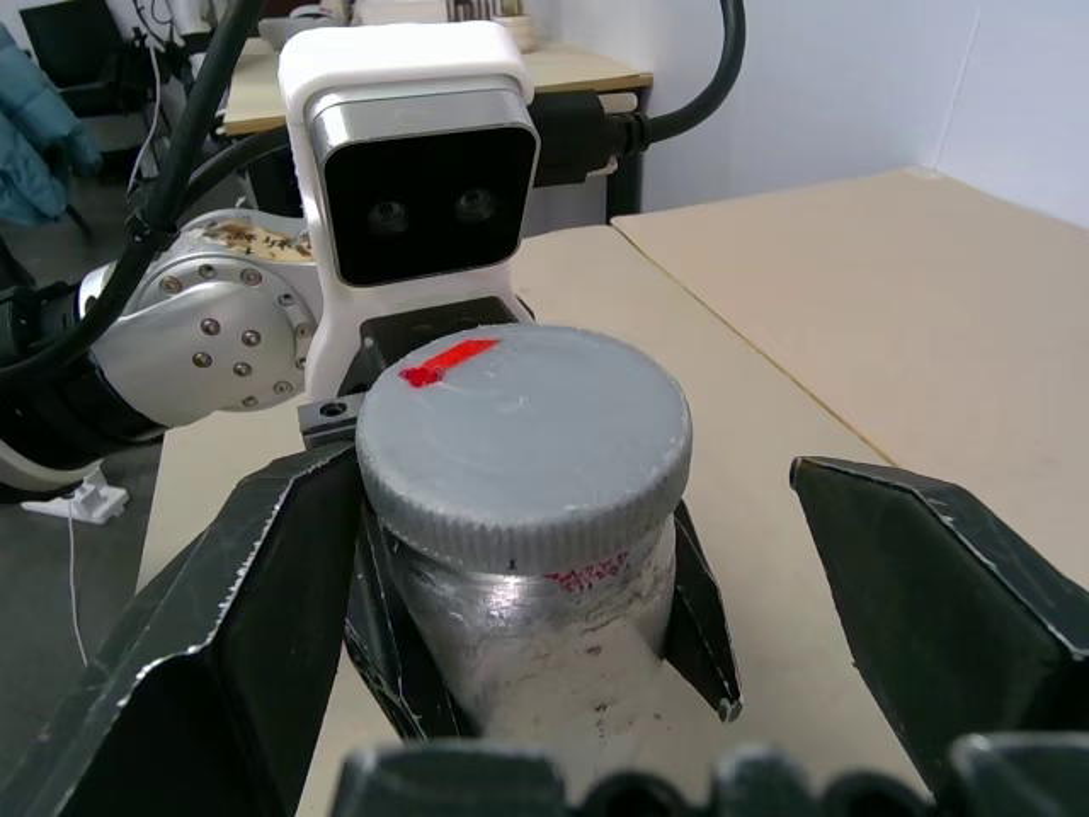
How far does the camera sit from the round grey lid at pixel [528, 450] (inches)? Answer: About 3.3 inches
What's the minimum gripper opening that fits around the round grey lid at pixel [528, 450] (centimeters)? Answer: About 4.3 centimeters
